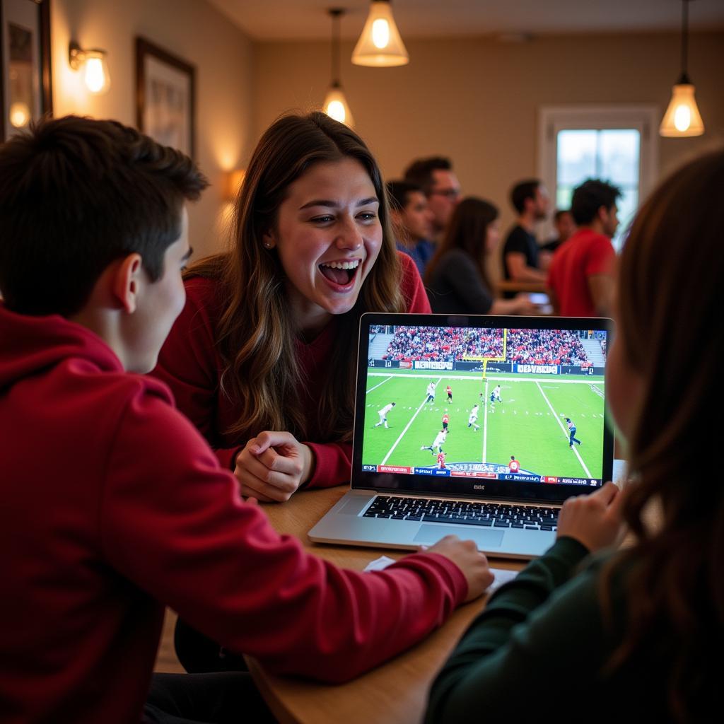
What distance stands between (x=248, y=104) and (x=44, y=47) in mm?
3413

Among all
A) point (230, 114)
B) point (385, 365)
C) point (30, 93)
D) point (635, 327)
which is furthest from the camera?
point (230, 114)

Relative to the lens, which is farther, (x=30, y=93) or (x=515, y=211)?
(x=515, y=211)

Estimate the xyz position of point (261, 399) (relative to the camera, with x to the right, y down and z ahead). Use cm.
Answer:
(-18, 7, 149)

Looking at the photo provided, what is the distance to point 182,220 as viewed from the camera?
96 cm

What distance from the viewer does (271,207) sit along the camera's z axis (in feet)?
5.23

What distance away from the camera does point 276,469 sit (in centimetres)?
130

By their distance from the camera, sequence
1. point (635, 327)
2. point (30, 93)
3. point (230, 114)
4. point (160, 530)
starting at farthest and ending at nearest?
1. point (230, 114)
2. point (30, 93)
3. point (160, 530)
4. point (635, 327)

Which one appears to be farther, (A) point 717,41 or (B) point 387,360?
(A) point 717,41

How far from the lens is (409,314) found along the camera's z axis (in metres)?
1.34

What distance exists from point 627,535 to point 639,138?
21.4ft

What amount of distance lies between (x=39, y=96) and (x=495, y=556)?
3.47 meters

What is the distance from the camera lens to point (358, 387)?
1.34 meters

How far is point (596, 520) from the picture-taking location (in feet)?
2.97

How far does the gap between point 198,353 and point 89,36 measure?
340cm

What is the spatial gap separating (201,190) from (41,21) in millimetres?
3280

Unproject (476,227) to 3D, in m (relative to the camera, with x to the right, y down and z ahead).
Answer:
(0.54, -0.63, 3.95)

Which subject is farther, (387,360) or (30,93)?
(30,93)

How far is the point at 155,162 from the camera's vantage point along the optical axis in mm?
908

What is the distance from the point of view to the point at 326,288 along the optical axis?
1569 mm

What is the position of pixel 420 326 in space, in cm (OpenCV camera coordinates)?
(9, -6, 134)

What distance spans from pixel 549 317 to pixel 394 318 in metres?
0.24

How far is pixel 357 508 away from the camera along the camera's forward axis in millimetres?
1253
